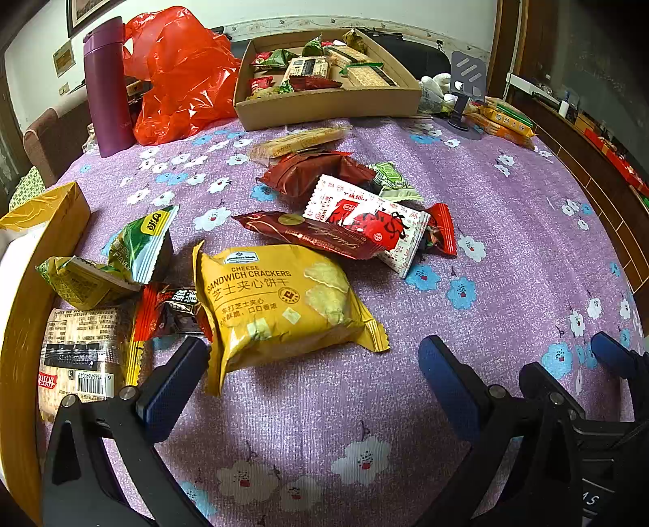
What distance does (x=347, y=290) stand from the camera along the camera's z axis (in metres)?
0.107

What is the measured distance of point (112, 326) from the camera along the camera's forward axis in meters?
0.096

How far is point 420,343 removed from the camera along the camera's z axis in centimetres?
10.3

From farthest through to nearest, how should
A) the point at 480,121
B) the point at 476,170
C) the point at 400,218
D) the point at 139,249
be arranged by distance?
the point at 480,121, the point at 476,170, the point at 400,218, the point at 139,249

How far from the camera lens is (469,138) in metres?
0.256

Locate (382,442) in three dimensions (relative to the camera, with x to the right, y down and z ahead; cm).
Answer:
(3.0, 7.6, 8.5)

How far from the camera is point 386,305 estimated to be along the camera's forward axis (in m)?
0.125

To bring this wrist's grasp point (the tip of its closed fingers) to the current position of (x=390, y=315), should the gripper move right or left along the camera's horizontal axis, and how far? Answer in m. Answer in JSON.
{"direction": "right", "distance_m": 0.040}

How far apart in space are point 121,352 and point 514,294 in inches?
9.09

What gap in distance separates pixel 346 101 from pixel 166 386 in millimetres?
267

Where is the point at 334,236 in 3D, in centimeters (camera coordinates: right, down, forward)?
(1.1, -1.4, 11.9)

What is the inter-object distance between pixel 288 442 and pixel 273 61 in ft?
1.393

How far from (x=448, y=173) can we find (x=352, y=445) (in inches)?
8.79

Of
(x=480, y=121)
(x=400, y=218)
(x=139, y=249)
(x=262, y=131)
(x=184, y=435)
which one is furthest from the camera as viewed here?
(x=480, y=121)

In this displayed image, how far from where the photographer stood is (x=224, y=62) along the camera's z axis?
22.0 cm

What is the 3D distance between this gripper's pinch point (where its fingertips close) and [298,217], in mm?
63

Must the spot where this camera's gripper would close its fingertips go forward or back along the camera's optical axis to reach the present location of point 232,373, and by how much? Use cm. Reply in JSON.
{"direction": "back", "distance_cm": 2.6}

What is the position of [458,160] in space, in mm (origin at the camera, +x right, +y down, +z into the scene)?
(148, -108, 207)

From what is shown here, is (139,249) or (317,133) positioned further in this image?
(317,133)

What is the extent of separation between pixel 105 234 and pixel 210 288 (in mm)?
159

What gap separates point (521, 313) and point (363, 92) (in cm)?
23.5

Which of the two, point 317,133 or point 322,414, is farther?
point 317,133

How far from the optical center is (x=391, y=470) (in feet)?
0.250

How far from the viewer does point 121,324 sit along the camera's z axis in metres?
0.100

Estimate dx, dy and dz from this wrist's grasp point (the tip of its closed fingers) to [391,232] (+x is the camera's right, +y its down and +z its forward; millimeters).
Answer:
(43, -53, 0)

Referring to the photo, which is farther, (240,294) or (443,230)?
(443,230)

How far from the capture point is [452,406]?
0.068 m
